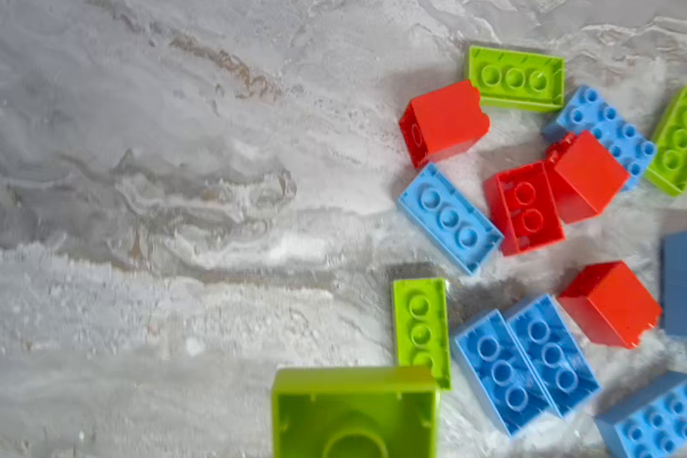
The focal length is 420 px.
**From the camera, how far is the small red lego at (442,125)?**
24.4 centimeters

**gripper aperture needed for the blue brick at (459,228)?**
3.3 centimeters

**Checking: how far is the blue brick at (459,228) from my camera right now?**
26.8 centimeters

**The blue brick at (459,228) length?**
6.5 centimeters

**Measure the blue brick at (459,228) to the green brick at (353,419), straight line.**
20.7 centimeters

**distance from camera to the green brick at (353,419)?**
8.0 centimeters

